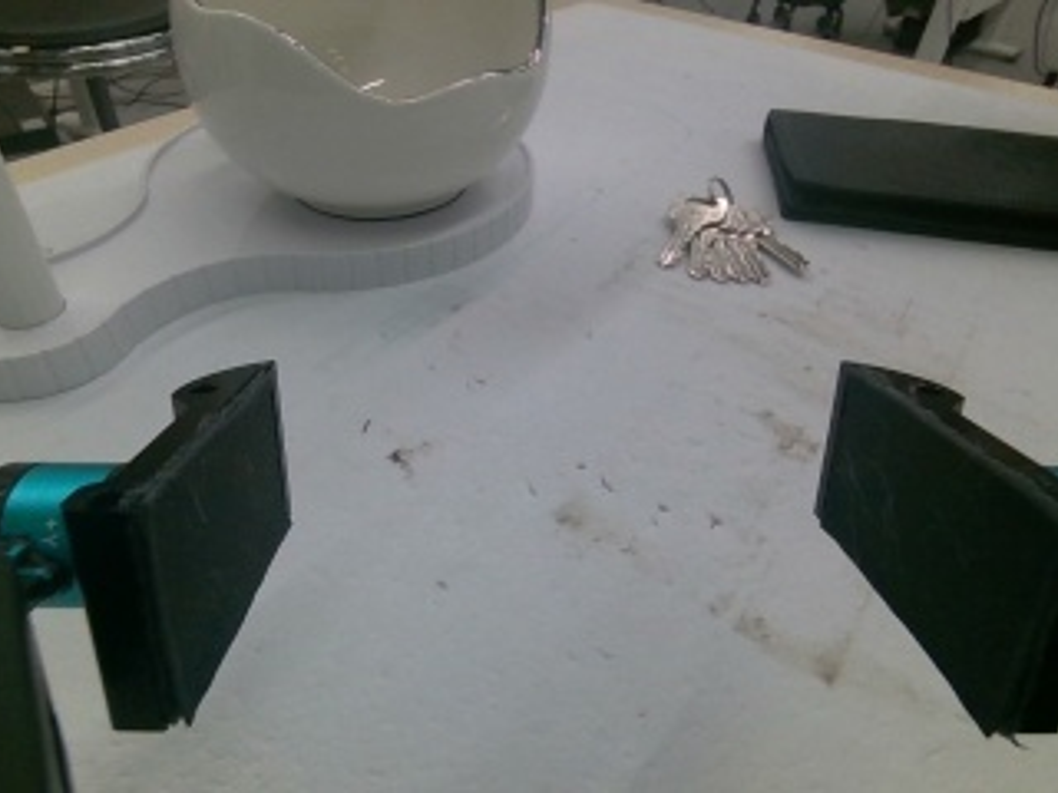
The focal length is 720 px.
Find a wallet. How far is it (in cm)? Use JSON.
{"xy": [963, 183], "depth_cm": 31.6}
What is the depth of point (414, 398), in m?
0.222
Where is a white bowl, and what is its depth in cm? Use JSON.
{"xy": [365, 97], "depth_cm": 22.1}
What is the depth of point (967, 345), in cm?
25.6
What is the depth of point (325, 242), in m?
0.265
